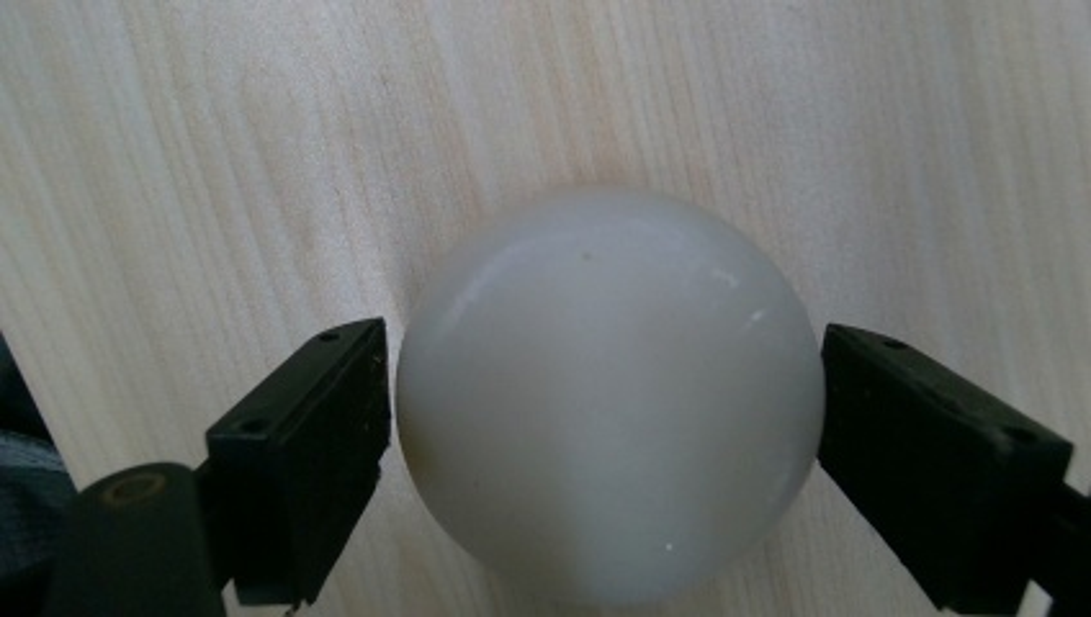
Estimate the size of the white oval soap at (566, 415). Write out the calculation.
True size ≈ 6.1 cm
Edges: (417, 486), (799, 306)
Apparent size = √((799 − 417)² + (486 − 306)²) = 422 px
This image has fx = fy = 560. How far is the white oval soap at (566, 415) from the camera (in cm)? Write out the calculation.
Depth = focal length × true size ÷ apparent size = 560 × 6.1 ÷ 422 = 8.1 cm
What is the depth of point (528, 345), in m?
0.08
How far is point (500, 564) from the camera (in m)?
0.09
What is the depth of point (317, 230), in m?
0.11
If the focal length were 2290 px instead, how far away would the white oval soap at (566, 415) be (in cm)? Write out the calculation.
Depth = focal length × true size ÷ apparent size = 2290 × 6.1 ÷ 422 = 33.1 cm
